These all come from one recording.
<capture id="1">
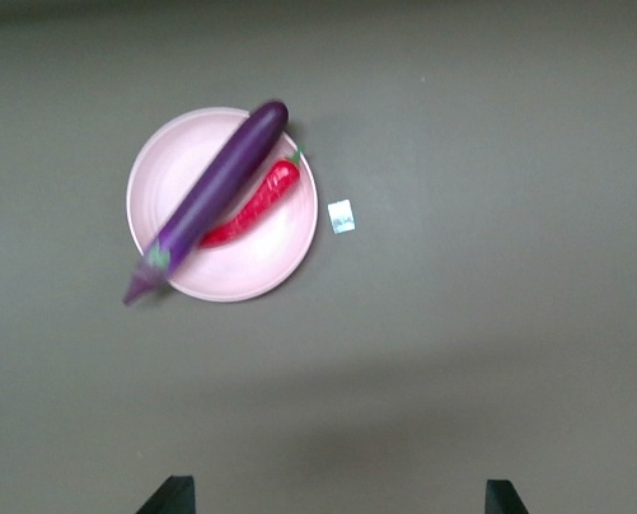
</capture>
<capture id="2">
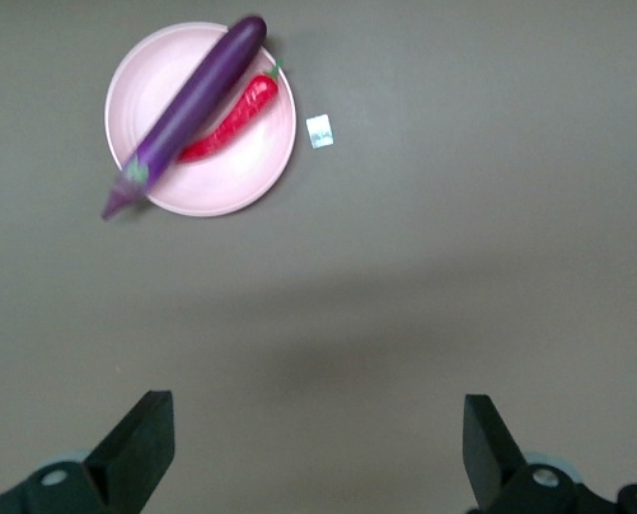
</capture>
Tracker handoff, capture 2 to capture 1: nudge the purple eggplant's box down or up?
Down
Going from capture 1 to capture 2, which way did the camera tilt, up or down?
Down
